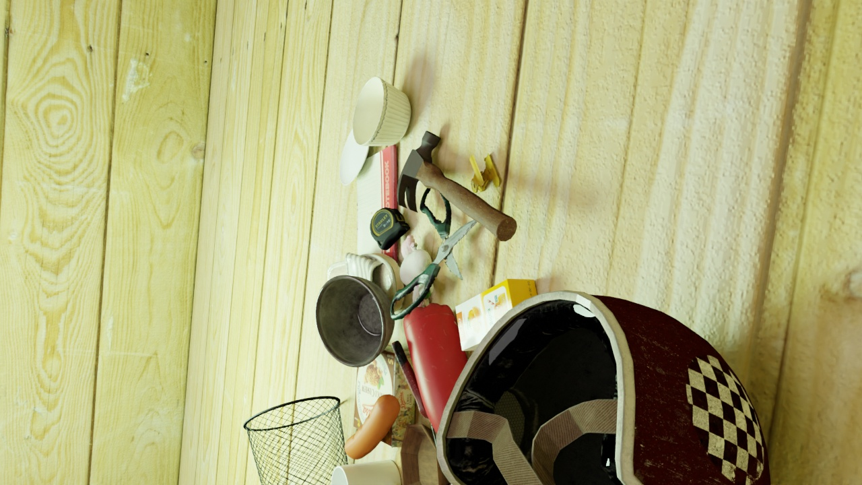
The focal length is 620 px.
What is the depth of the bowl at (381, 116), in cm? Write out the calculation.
Opposite edges: (376, 76), (376, 146)
Actual size across the view ≈ 11.7 cm
Size in pixels = 146 - 76 = 70 px
Depth = focal length * actual size / size in pixels = 620 * 11.7 / 70 = 103.6 cm
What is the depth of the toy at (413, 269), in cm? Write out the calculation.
Opposite edges: (412, 235), (411, 300)
Actual size across the view ≈ 9.9 cm
Size in pixels = sqrt((412 - 411)^2 + (300 - 235)^2) = 65 px
Depth = focal length * actual size / size in pixels = 620 * 9.9 / 65 = 94.4 cm
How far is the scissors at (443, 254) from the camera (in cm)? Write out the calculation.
Opposite edges: (430, 189), (391, 318)
Actual size across the view ≈ 19.4 cm
Size in pixels = sqrt((430 - 391)^2 + (318 - 189)^2) = 135 px
Depth = focal length * actual size / size in pixels = 620 * 19.4 / 135 = 89.1 cm
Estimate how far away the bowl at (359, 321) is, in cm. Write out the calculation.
Opposite edges: (354, 276), (354, 366)
Actual size across the view ≈ 14.4 cm
Size in pixels = 366 - 276 = 90 px
Depth = focal length * actual size / size in pixels = 620 * 14.4 / 90 = 99.2 cm
